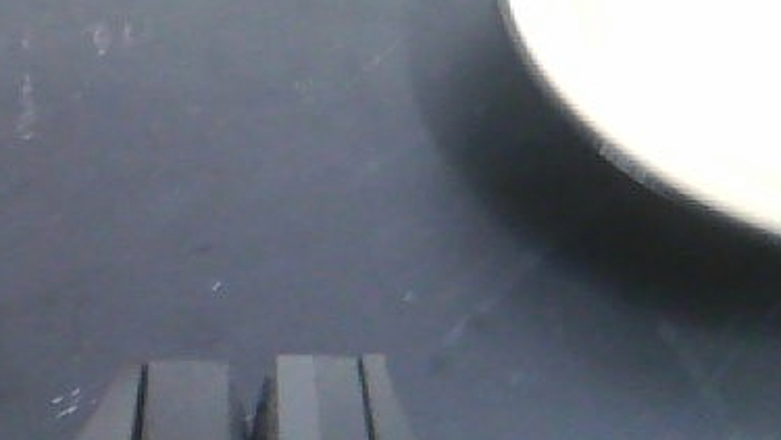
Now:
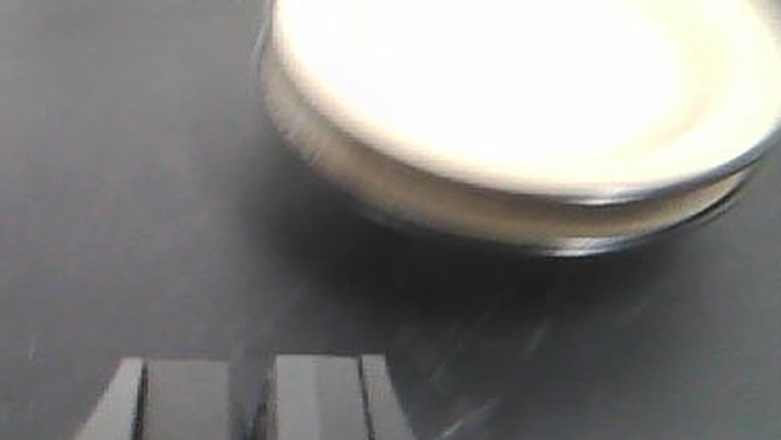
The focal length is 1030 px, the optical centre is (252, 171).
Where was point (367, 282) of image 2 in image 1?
[620, 253]
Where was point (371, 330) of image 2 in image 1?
[624, 322]
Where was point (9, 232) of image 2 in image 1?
[189, 136]
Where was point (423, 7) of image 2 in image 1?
out of view
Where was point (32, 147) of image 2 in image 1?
[217, 27]
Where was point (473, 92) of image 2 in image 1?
out of view
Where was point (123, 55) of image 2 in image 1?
out of view
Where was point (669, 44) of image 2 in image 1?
out of view
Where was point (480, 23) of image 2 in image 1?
out of view
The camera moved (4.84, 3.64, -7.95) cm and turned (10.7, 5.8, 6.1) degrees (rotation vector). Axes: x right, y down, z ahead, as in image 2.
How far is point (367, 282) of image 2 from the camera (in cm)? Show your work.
Same point in image 1: (620, 253)
Lens distortion: small
With the camera's turn undone = (620, 253) rotated by (-10.7, -5.8, -6.1) degrees = (532, 411)
Parallax in x = 532 - 367 = 165 px
Pixels from centre = 532 - 252 = 280 px
Depth = (focal length · move right - pixels from centre · move ahead) / parallax = (1030 · 4.84 - 280 · (-7.95)) / 165 = (4985.2 - (-2226)) / 165 = 7211.2 / 165 = 43.7 cm
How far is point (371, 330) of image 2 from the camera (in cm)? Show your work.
Same point in image 1: (624, 322)
Lens distortion: small
With the camera's turn undone = (624, 322) rotated by (-10.7, -5.8, -6.1) degrees = (547, 482)
Parallax in x = 547 - 371 = 176 px
Pixels from centre = 547 - 252 = 295 px
Depth = (focal length · move right - pixels from centre · move ahead) / parallax = (1030 · 4.84 - 295 · (-7.95)) / 176 = (4985.2 - (-2345.25)) / 176 = 7330.45 / 176 = 41.7 cm
